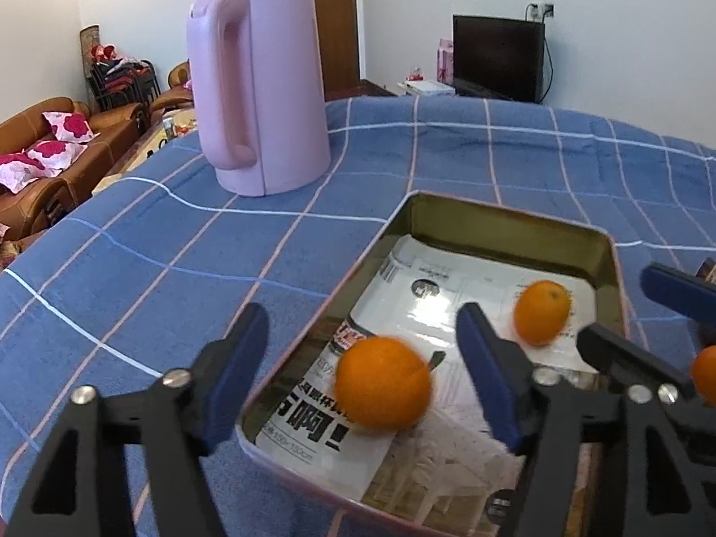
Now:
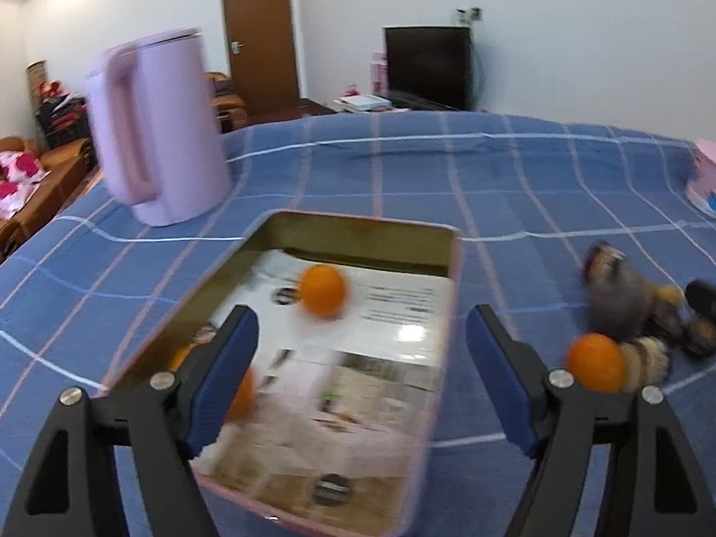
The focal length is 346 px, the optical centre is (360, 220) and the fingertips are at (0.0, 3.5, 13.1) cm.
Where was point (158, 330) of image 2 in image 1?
[308, 331]
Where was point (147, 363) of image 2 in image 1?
[291, 365]
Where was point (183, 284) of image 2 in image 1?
[296, 266]
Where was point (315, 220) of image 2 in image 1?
[462, 207]
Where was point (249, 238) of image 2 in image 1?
[391, 220]
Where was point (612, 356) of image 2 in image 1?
out of view
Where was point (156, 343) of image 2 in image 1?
[304, 341]
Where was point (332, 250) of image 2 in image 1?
[470, 241]
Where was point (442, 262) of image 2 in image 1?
[586, 265]
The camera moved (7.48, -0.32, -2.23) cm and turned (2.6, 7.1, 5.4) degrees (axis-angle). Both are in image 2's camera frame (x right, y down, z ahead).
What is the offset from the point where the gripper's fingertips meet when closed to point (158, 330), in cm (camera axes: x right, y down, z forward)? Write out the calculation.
Same point in image 1: (308, 331)
Lens distortion: too large to triangulate
Depth by eye ≈ 15.9 cm
Right of the camera ≈ -11.1 cm
Down from the camera ≈ 6.0 cm
Offset = (right, down, depth) − fingertips = (-11.1, 6.0, 15.9) − (0.0, 3.5, 13.1) = (-11.1, 2.5, 2.8) cm
Between the fingers? no
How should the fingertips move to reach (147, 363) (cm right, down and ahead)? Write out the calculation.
Same point in image 1: (291, 365)
Lens distortion: too large to triangulate
Depth by eye ≈ 14.9 cm
Right of the camera ≈ -11.5 cm
Down from the camera ≈ 7.8 cm
Offset = (right, down, depth) − fingertips = (-11.5, 7.8, 14.9) − (0.0, 3.5, 13.1) = (-11.5, 4.3, 1.8) cm
Between the fingers? no
